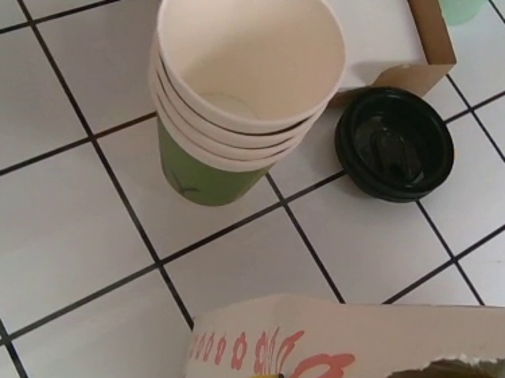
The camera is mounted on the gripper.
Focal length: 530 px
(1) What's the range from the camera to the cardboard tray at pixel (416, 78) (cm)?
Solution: 41.0 cm
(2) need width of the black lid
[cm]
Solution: 8.8 cm
